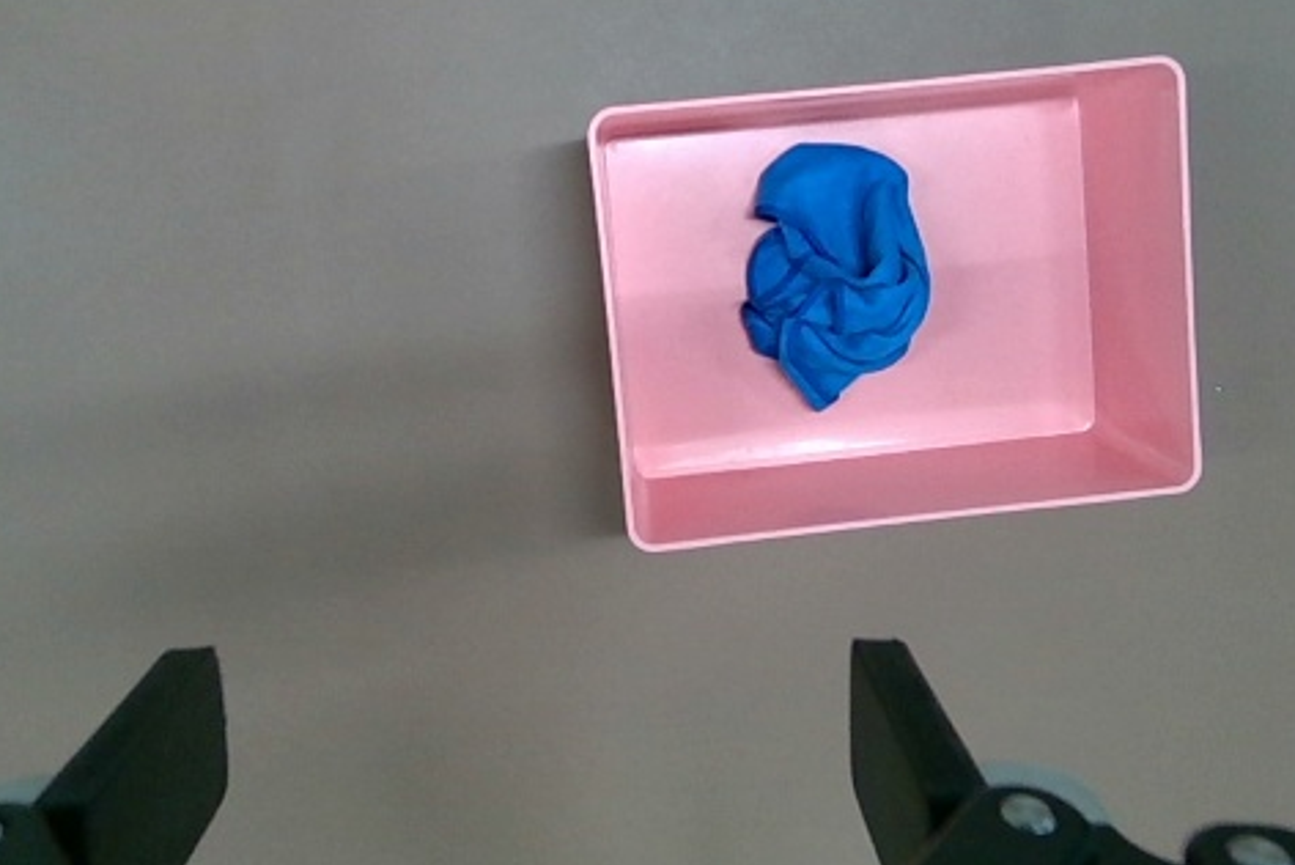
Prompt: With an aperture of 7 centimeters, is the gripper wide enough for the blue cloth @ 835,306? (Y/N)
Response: N

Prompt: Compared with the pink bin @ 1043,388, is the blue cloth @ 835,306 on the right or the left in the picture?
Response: left

